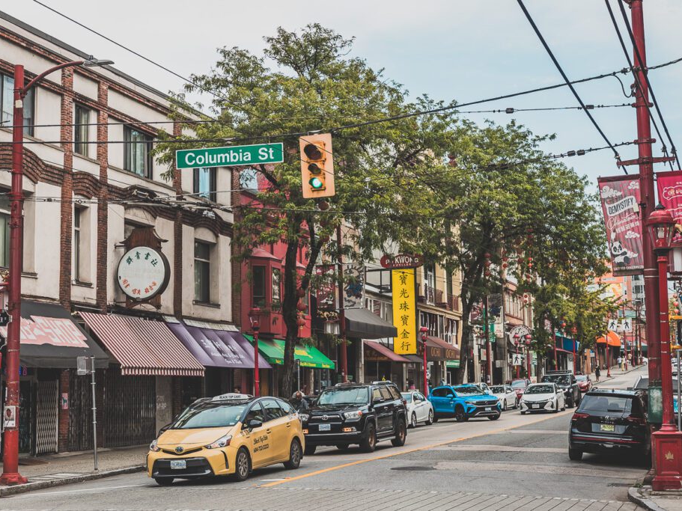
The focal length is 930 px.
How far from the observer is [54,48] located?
26.6 meters

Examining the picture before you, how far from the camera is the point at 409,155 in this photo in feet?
107

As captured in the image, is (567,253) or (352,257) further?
(567,253)

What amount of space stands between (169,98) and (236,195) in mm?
5641

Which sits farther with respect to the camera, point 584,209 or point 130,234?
point 584,209

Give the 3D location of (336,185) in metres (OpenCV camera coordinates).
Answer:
(-0.13, -2.05, 27.18)

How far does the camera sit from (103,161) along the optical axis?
1110 inches

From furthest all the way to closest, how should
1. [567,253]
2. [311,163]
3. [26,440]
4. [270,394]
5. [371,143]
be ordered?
1. [567,253]
2. [270,394]
3. [371,143]
4. [26,440]
5. [311,163]

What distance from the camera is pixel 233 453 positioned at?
657 inches

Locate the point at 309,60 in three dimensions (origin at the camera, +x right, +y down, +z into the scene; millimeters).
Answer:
(-1072, -6667, 31850)

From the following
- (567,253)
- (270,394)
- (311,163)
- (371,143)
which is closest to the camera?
(311,163)

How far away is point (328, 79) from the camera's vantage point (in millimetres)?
29417

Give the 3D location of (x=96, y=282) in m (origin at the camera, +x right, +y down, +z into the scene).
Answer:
(-7.14, 0.79, 27.43)

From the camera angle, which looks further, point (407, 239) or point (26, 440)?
point (407, 239)

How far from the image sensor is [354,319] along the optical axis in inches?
1700

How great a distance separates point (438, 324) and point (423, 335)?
1130 cm

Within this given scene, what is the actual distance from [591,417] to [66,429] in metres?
14.1

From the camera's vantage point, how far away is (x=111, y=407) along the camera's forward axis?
27772 mm

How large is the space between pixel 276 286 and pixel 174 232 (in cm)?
583

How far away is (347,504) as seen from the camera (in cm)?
1339

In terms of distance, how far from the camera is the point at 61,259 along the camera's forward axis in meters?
26.0

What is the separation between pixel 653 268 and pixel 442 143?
17.5 metres

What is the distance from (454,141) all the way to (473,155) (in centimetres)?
816
